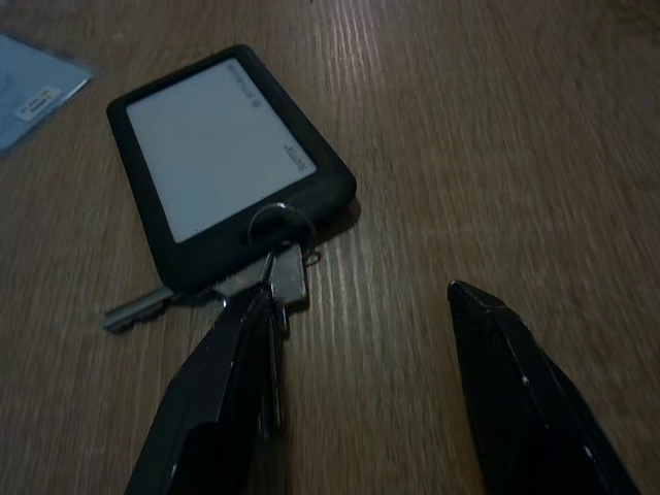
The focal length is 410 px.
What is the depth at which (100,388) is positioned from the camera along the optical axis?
0.383 feet

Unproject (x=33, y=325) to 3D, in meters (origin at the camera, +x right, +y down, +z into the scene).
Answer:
(-0.093, 0.023, 0.130)

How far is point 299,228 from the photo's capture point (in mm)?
127

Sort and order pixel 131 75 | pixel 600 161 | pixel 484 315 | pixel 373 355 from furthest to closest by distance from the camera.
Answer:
pixel 131 75, pixel 600 161, pixel 373 355, pixel 484 315

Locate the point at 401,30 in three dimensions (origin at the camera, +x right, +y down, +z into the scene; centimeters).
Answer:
(3.2, -9.7, 18.1)

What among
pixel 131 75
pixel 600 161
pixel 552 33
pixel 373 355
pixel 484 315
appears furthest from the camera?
pixel 131 75

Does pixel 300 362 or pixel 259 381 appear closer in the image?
pixel 259 381

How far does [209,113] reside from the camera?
162 mm

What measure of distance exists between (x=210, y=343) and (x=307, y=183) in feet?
0.225

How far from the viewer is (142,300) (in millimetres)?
125

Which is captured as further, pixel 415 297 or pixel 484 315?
pixel 415 297

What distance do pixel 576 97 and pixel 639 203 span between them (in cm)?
4.8

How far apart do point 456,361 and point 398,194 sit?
0.056 meters

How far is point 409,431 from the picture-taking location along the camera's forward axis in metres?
0.101

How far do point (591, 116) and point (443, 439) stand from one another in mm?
120

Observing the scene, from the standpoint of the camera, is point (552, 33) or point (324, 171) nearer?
point (324, 171)

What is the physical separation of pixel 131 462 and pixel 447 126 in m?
0.142

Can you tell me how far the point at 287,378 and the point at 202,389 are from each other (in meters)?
0.043

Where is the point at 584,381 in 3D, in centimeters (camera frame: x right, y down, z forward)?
(6.3, 3.2, 10.1)

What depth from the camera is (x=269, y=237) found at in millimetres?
126

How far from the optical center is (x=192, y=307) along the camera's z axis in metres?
0.125

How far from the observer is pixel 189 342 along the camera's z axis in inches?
4.71

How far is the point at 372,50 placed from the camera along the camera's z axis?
17.7 centimetres
